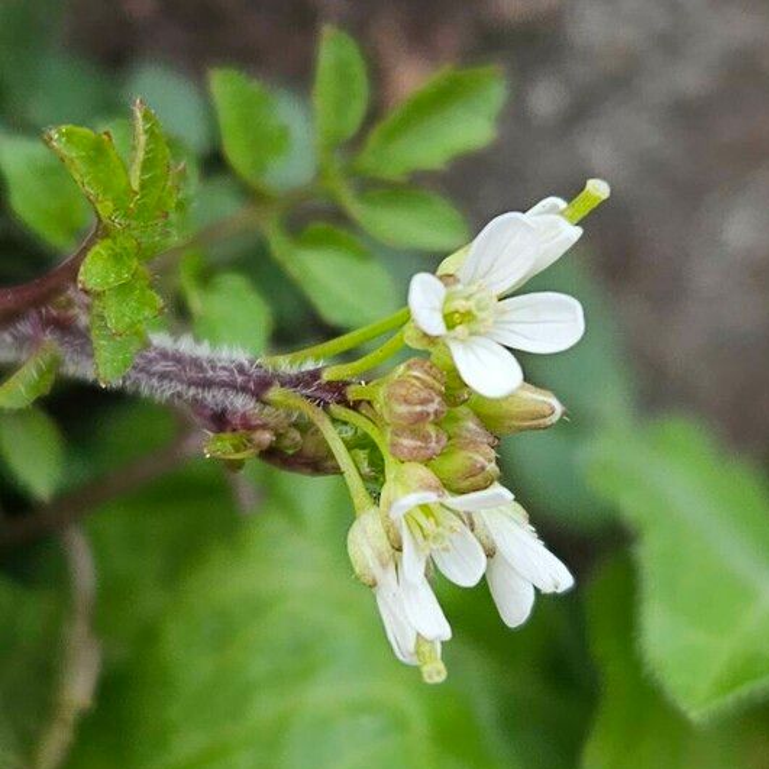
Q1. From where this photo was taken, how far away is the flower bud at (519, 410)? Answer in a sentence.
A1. The flower bud at (519, 410) lies at roughly 6.9 cm from the camera.

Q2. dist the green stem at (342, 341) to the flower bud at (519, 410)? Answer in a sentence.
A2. The actual distance between the green stem at (342, 341) and the flower bud at (519, 410) is close to 0.6 cm.

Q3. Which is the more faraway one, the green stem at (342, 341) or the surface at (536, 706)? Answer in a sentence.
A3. Comparing how far the green stem at (342, 341) and the surface at (536, 706) are from the camera, the farther is the surface at (536, 706).

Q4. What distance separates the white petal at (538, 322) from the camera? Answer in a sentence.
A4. From the lens, the white petal at (538, 322) is about 6.9 cm away.

